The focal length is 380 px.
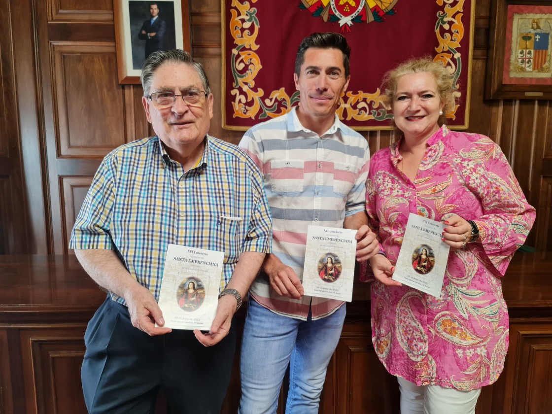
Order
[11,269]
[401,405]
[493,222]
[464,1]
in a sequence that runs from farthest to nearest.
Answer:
1. [464,1]
2. [11,269]
3. [401,405]
4. [493,222]

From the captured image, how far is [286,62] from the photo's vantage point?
253 centimetres

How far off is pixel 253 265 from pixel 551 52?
108 inches

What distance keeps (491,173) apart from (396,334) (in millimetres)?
617

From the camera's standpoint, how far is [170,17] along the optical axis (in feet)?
8.21

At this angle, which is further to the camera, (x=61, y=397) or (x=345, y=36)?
(x=345, y=36)

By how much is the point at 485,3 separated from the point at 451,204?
216 cm

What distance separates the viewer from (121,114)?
8.86 feet

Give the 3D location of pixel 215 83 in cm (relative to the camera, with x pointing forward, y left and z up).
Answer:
(266, 42, 87)

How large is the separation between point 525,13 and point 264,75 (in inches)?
70.5

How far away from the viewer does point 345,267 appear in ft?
4.02

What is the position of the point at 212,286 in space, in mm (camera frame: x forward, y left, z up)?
(1005, 169, -210)

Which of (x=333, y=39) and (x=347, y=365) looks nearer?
(x=333, y=39)

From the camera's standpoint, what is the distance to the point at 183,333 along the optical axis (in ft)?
3.50

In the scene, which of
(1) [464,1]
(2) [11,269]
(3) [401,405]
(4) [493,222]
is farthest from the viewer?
(1) [464,1]

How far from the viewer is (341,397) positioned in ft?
5.32

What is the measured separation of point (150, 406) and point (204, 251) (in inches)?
20.4

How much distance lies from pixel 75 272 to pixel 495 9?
303 centimetres

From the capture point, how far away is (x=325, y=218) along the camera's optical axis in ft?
4.32

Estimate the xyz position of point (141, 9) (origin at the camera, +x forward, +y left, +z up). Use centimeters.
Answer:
(249, 89, 130)

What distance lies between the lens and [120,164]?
1064 mm

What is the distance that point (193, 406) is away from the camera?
1091 mm

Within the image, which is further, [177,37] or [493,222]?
[177,37]
